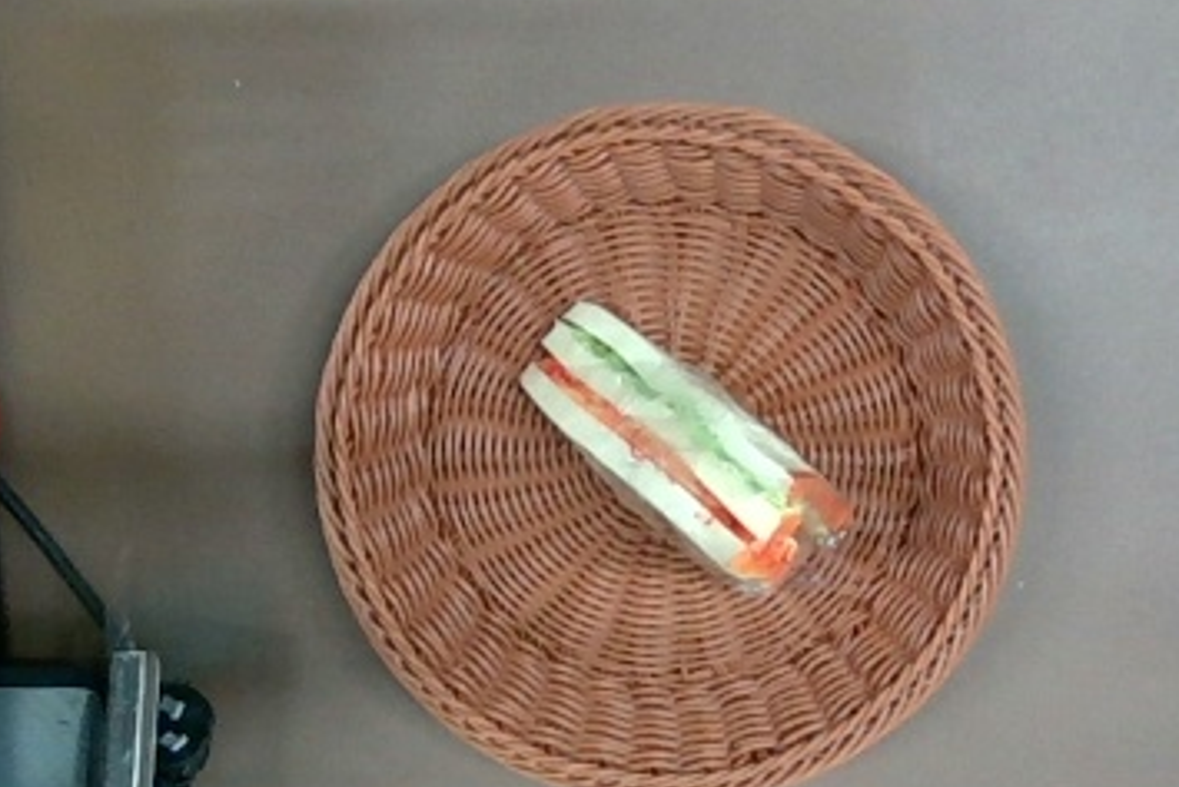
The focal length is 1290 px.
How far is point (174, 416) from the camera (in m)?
0.587
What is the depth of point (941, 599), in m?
0.549
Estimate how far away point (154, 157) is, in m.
0.572
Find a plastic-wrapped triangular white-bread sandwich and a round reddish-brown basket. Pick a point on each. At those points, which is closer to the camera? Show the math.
Plastic-wrapped triangular white-bread sandwich: at (652, 423), depth ≈ 49.7 cm
Round reddish-brown basket: at (526, 606), depth ≈ 58.7 cm
Comparison: 49.7 < 58.7
Closer: plastic-wrapped triangular white-bread sandwich
